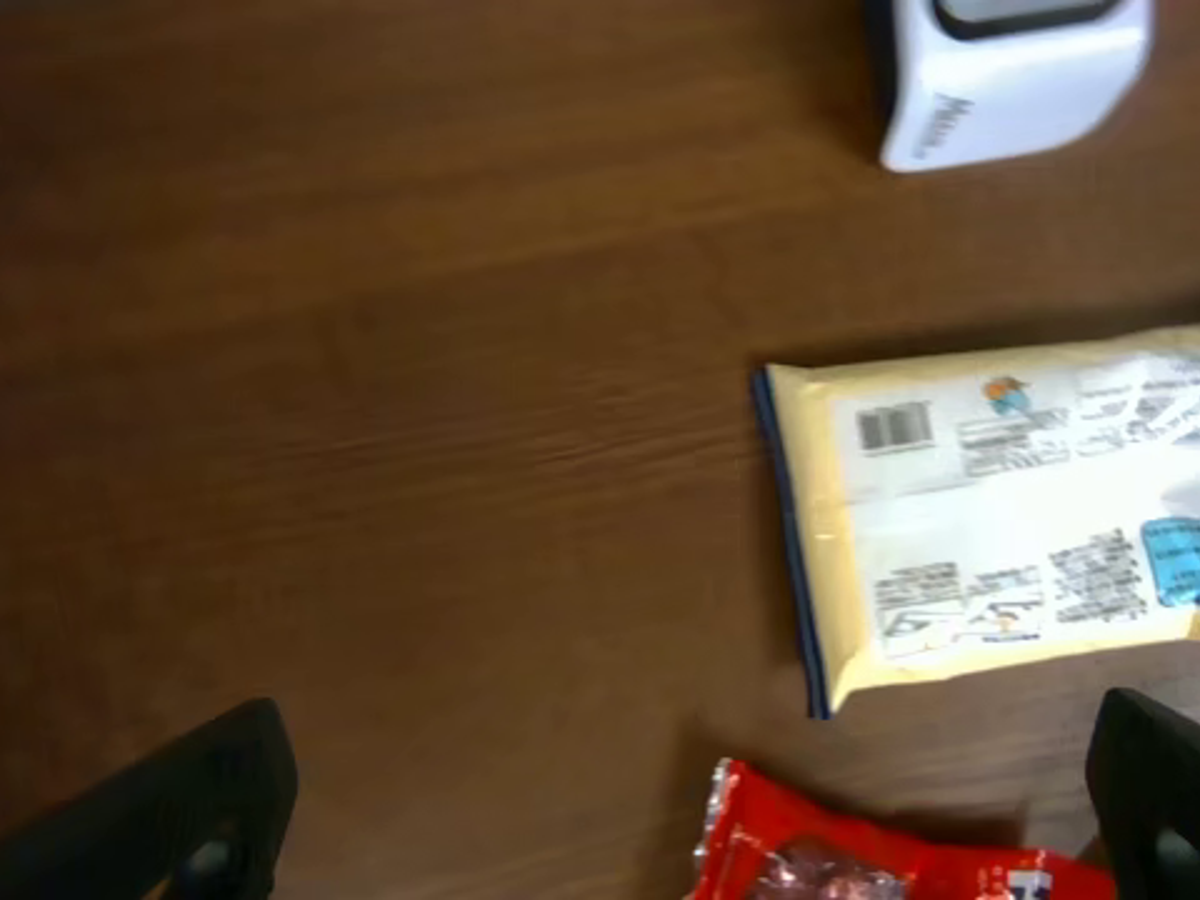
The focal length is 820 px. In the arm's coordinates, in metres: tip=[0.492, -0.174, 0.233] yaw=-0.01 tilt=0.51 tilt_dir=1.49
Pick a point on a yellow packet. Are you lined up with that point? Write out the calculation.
Yellow packet: pixel (1071, 498)
Where the gripper would land: (671, 565)
Error right in the picture ≈ 0.150 m
Error up in the picture ≈ 0.029 m
Picture right, in the arm's axes = (cos(yaw), sin(yaw)) = (cos(-0.01), sin(-0.01)) = (1.000, -0.010)
Picture up, in the arm's axes = (-sin(yaw), cos(yaw)) = (0.010, 1.000)
Move = error right × picture right + error up × picture up = 0.150 × (1.000, -0.010) + 0.029 × (0.010, 1.000) = (0.150, 0.028) m
Goal = tip + move = (0.492, -0.174) + (0.150, 0.028) = (0.642, -0.146) m
Length of the move = √(0.150² + 0.028²) = 0.153 m
Lined up (within 0.02 m)? 0.153 ≥ 0.02, so no
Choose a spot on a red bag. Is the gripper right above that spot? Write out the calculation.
Red bag: pixel (786, 851)
Where the gripper would land: (671, 565)
Error right in the picture ≈ 0.044 m
Error up in the picture ≈ -0.105 m
Picture right, in the arm's axes = (cos(yaw), sin(yaw)) = (cos(-0.01), sin(-0.01)) = (1.000, -0.010)
Picture up, in the arm's axes = (-sin(yaw), cos(yaw)) = (0.010, 1.000)
Move = error right × picture right + error up × picture up = 0.044 × (1.000, -0.010) + (-0.105) × (0.010, 1.000) = (0.043, -0.105) m
Goal = tip + move = (0.492, -0.174) + (0.043, -0.105) = (0.535, -0.279) m
Length of the move = √(0.043² + (-0.105)²) = 0.113 m
Lined up (within 0.02 m)? 0.113 ≥ 0.02, so no
